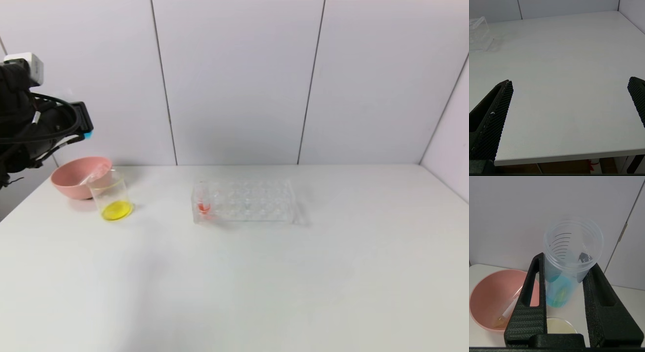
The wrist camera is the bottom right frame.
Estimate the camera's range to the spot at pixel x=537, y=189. 29.4 centimetres.
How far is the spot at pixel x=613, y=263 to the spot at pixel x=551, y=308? 19.5 centimetres.
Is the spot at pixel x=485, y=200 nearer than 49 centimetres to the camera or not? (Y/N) Y.
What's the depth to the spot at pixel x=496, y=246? 41.3 centimetres.
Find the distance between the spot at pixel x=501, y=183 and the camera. 29.3 centimetres.
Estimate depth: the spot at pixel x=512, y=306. 34.5 centimetres.
